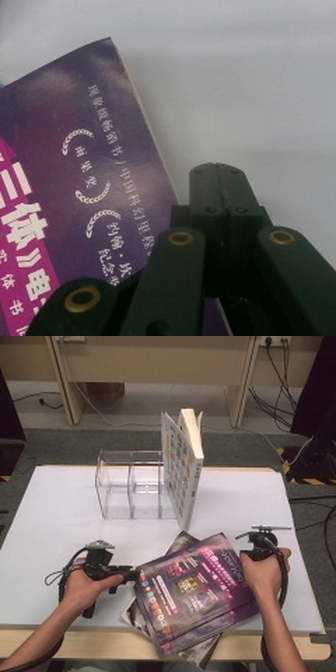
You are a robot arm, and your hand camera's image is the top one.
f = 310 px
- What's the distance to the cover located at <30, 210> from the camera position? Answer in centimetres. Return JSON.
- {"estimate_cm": 12}
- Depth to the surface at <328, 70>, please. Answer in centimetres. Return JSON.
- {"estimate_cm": 12}
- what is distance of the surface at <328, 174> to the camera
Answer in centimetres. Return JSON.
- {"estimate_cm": 11}
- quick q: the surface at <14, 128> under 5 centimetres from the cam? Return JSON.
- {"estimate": false}
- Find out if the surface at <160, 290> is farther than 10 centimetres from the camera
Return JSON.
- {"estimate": false}
